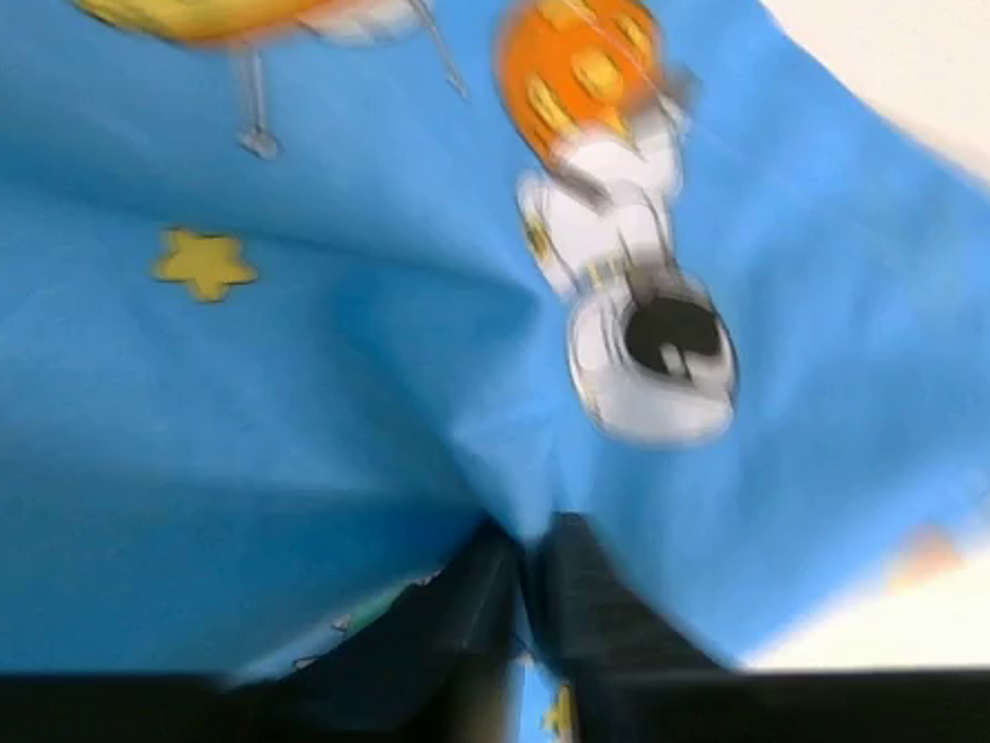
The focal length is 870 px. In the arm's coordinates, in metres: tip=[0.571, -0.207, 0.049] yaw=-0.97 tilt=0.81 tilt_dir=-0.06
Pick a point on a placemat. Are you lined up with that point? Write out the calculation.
Placemat: pixel (294, 374)
Going straight down, the gripper lands at: (497, 503)
Offset right in the picture: about -0.032 m
Offset up in the picture: about 0.027 m
Picture right, in the arm's axes = (cos(yaw), sin(yaw)) = (cos(-0.97), sin(-0.97)) = (0.565, -0.825)
Picture up, in the arm's axes = (-sin(yaw), cos(yaw)) = (0.825, 0.565)
Move = offset right * picture right + offset up * picture up = -0.032 * (0.565, -0.825) + 0.027 * (0.825, 0.565) = (0.004, 0.042) m
Target = tip + move = (0.571, -0.207) + (0.004, 0.042) = (0.575, -0.165) m
Length of the move = sqrt(0.004^2 + 0.042^2) = 0.042 m
Lined up (within 0.02 m)? 0.042 >= 0.02, so no
